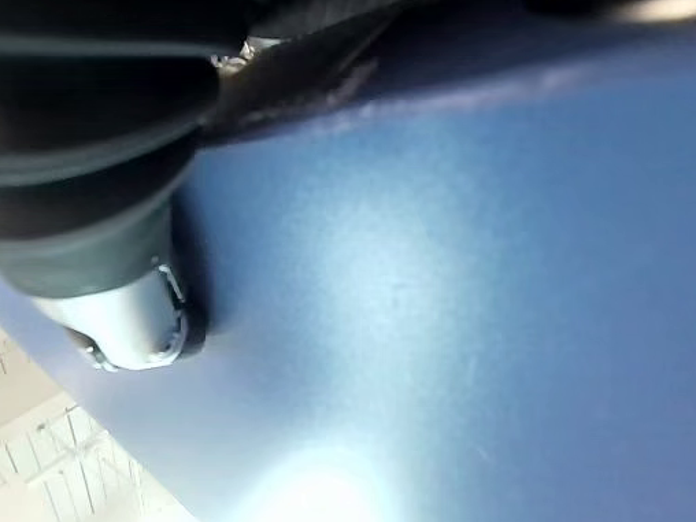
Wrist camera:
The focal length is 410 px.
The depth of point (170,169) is 0.07 m.
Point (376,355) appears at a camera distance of 0.09 m.
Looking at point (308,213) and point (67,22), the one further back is point (308,213).
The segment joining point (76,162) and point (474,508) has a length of 0.11 m.
